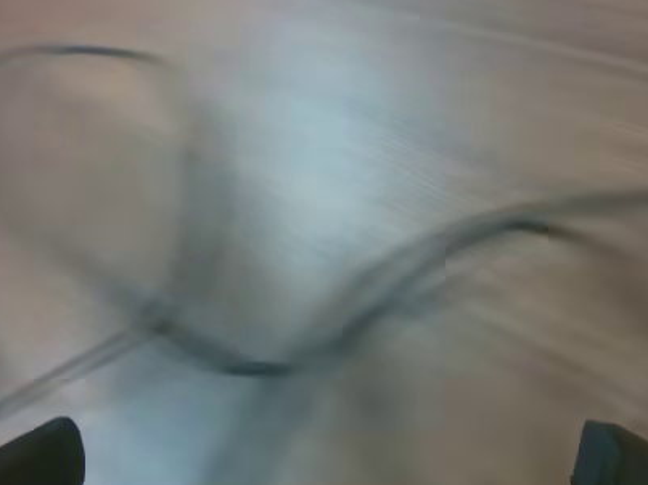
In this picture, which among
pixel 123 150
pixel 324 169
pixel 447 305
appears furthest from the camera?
pixel 123 150

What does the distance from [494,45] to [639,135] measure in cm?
7.0

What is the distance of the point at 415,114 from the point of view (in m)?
0.23

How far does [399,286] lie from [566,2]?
13.6cm

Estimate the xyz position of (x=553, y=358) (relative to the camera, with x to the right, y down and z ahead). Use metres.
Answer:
(0.083, 0.042, 0.185)

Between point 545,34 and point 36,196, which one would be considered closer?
point 545,34

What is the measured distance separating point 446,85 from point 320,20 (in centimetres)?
8.0

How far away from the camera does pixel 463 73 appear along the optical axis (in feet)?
0.74

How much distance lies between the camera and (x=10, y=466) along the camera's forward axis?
7.4 centimetres

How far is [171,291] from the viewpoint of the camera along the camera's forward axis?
26.8 cm

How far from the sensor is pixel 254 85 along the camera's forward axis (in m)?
0.27

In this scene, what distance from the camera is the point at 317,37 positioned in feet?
0.87

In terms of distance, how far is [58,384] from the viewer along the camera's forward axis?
288 mm

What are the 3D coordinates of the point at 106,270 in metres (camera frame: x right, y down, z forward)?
(-0.119, 0.016, 0.290)

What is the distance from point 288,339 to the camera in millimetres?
233

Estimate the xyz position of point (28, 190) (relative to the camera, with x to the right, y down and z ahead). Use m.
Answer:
(-0.188, -0.033, 0.336)

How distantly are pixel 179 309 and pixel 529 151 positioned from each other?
179 mm

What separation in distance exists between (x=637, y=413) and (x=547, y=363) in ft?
0.10

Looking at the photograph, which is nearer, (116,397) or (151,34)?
(116,397)

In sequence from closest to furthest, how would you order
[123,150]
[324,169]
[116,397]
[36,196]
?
[324,169], [116,397], [123,150], [36,196]

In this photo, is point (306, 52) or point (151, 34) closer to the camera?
point (306, 52)

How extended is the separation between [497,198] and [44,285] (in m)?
0.26

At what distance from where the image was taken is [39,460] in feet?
0.27
